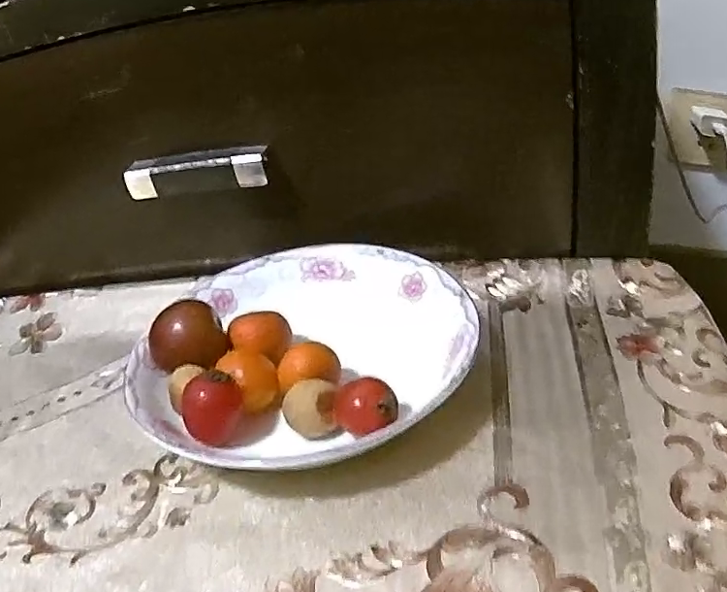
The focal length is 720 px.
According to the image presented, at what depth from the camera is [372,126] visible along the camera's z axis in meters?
0.414

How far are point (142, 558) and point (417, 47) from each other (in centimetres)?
30.1

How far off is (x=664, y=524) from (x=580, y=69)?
24.1cm

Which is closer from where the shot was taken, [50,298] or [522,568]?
[522,568]

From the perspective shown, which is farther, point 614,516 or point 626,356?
point 626,356

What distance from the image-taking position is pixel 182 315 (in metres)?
0.360

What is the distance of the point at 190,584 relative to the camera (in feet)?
0.903

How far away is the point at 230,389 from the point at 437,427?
0.099m

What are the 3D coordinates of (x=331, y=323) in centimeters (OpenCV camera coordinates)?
(-1.8, 1.6, 40.9)

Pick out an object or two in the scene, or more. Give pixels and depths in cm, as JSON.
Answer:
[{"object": "shiny metallic-looking handle", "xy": [198, 173], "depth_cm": 42.3}, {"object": "glossy white ceramic-looking plate", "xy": [439, 342], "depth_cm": 36.5}]

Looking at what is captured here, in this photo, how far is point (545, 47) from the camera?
0.375 meters

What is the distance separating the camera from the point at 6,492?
33.4 centimetres

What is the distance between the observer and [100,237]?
1.551ft

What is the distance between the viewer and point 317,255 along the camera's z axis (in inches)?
16.97

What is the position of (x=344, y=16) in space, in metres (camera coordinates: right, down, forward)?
(-0.005, -0.157, 0.381)

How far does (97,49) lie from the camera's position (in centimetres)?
40.2

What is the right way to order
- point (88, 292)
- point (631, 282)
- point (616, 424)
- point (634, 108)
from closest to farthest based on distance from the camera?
1. point (616, 424)
2. point (634, 108)
3. point (631, 282)
4. point (88, 292)

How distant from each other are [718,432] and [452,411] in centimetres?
13.3
